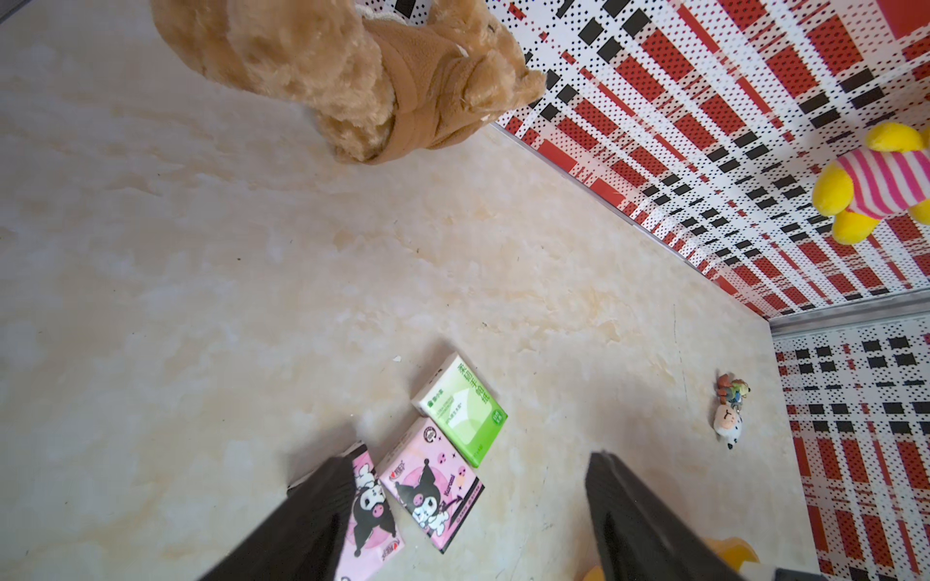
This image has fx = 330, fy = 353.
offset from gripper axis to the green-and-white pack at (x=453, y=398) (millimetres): 13 left / 114 down
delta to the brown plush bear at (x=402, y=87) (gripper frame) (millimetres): 50 left / 103 up / 222 forward
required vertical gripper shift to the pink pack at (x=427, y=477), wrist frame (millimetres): 144 down
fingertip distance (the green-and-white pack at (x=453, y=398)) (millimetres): 184
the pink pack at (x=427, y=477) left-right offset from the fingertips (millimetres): 31 left
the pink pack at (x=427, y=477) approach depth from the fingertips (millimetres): 97
